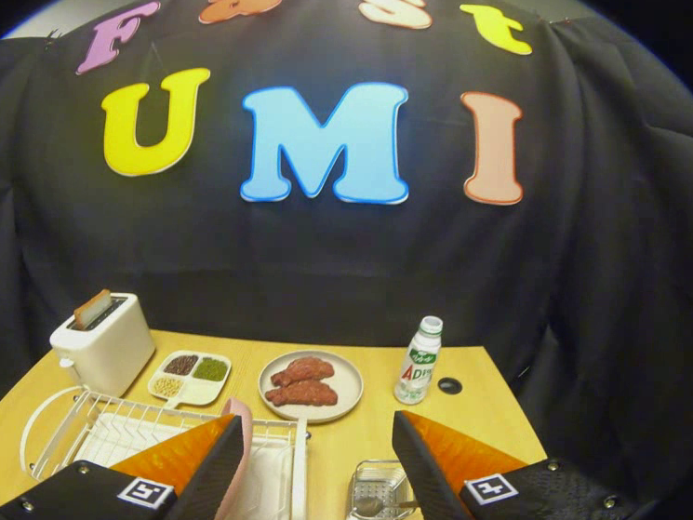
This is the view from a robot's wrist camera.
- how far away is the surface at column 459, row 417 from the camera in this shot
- 46.9 cm.
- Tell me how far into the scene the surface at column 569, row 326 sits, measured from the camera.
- 65.5 cm.
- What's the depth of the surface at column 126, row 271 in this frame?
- 64.1 cm.
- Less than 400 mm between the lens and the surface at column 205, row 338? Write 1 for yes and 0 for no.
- 0
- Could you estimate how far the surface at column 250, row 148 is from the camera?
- 58.3 cm.
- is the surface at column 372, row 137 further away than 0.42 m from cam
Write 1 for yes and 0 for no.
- 1
